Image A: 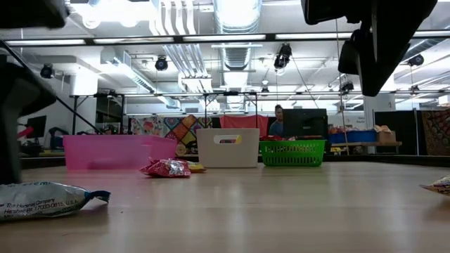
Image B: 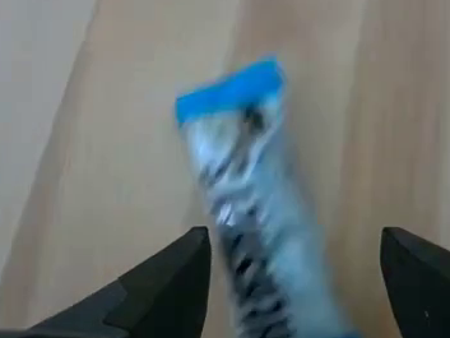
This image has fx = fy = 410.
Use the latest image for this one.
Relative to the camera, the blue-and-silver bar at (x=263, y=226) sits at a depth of 11 centimeters.
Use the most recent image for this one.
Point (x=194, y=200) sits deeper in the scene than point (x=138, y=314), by 6 centimeters.
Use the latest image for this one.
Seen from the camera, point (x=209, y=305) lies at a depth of 12 centimeters.
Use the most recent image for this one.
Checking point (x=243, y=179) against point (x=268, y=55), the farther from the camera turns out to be point (x=268, y=55).
